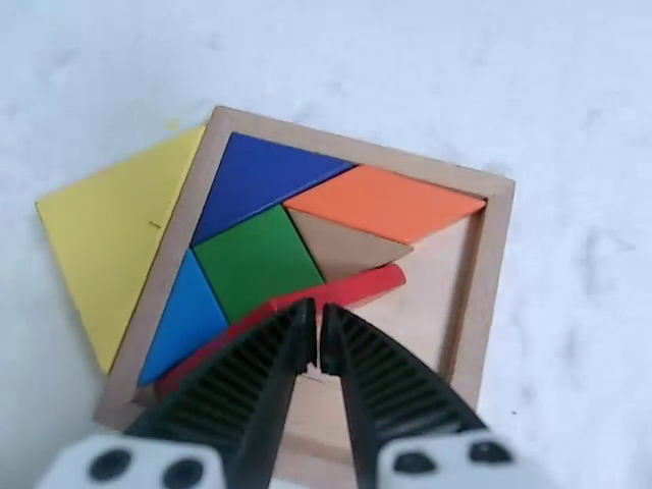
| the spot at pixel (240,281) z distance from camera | 16.8 centimeters. |
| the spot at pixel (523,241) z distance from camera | 18.8 centimeters. |
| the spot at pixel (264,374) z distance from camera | 10.2 centimeters. |
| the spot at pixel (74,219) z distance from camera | 16.9 centimeters. |
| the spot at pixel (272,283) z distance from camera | 16.8 centimeters. |
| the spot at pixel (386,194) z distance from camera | 18.0 centimeters. |
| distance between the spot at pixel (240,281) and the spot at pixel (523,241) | 11.4 centimeters. |
